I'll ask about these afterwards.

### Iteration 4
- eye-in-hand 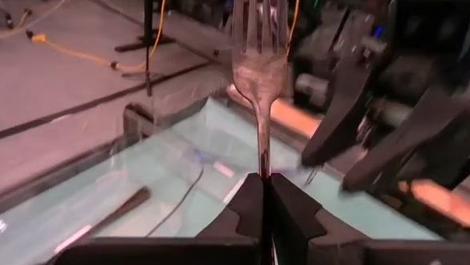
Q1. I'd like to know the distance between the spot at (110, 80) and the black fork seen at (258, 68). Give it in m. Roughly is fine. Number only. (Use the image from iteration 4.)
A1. 2.4

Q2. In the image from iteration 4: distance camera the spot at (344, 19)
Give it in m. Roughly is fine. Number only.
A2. 3.2


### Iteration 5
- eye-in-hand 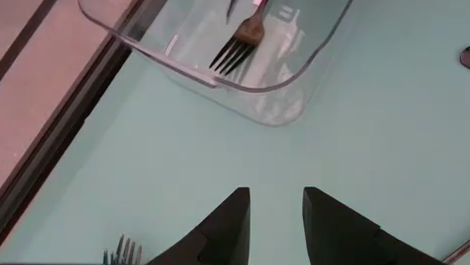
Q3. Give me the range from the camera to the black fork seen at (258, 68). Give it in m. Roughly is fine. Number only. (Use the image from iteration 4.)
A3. 0.1

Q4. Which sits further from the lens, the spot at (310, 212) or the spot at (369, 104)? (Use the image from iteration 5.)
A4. spot at (369, 104)


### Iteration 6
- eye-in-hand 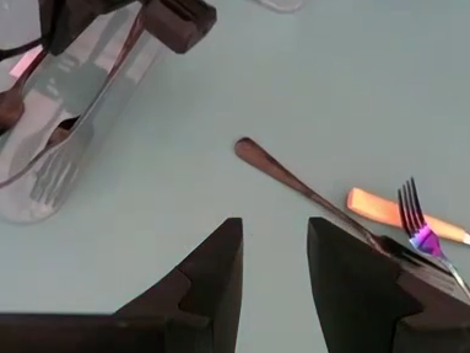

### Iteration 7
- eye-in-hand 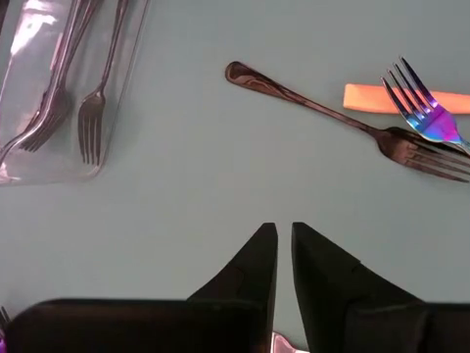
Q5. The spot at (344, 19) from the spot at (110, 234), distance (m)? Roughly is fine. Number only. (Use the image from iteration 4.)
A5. 3.6

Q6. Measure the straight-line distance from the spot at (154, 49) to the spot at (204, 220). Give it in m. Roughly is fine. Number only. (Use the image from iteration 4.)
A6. 2.8

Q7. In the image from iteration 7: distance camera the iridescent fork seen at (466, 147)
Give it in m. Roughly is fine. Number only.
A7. 0.2

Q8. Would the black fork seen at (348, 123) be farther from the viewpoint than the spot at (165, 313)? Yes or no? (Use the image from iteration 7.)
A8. yes

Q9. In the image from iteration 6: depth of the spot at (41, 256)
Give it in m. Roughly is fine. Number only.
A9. 0.3

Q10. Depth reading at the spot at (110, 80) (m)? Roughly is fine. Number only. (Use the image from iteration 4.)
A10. 2.2

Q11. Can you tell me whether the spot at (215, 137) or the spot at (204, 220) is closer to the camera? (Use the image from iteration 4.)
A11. spot at (204, 220)

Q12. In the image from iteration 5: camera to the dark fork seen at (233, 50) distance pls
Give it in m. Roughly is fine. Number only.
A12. 0.3

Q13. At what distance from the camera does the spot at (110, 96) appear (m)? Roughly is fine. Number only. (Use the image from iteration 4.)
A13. 2.0

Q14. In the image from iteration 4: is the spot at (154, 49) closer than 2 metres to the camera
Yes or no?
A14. no

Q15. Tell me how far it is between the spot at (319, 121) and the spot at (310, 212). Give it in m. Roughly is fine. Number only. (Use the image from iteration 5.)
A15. 0.2

